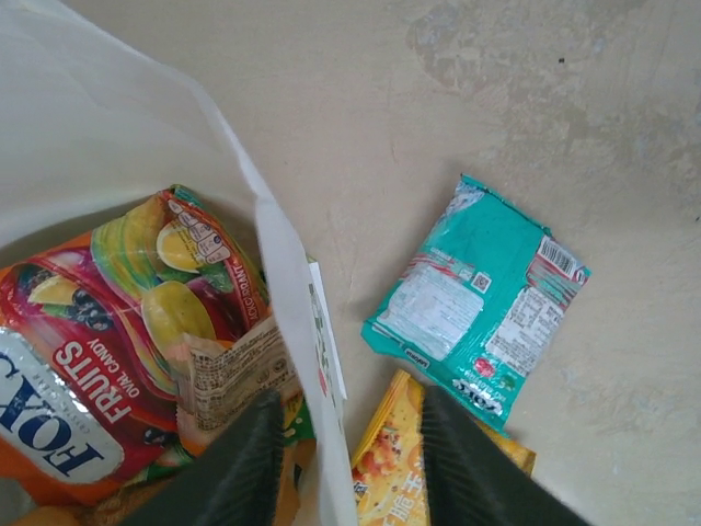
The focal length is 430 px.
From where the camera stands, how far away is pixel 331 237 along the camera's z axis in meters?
0.340

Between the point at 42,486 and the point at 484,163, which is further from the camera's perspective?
the point at 484,163

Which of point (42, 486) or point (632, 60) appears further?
point (632, 60)

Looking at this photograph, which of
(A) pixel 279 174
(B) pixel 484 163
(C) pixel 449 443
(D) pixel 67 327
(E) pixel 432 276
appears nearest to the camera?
(C) pixel 449 443

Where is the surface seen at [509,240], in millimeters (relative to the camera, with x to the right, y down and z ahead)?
(122, -15, 318)

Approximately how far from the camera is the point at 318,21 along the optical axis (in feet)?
1.157

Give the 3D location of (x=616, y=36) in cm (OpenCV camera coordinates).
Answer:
(24.7, -20.4, 38.6)

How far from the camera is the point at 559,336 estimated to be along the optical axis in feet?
1.169

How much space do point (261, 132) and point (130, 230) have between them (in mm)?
164

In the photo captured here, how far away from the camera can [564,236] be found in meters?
0.364

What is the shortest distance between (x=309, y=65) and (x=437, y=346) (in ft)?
0.808

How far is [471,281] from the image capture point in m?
0.313

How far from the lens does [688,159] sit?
385 mm

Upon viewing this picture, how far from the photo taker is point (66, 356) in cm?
19.1

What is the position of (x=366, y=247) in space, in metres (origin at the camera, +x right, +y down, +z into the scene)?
(0.016, -0.010, 0.342)

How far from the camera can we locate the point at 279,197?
0.337 metres

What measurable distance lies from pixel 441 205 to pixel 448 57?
13.0 cm

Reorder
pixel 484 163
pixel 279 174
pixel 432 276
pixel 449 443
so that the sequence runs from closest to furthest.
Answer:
pixel 449 443 → pixel 432 276 → pixel 279 174 → pixel 484 163

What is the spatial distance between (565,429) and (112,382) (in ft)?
1.114

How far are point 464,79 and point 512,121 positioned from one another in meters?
0.054

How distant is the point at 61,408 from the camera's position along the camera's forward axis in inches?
7.65

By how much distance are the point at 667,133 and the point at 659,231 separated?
0.092 m

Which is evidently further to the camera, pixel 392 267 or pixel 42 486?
pixel 392 267
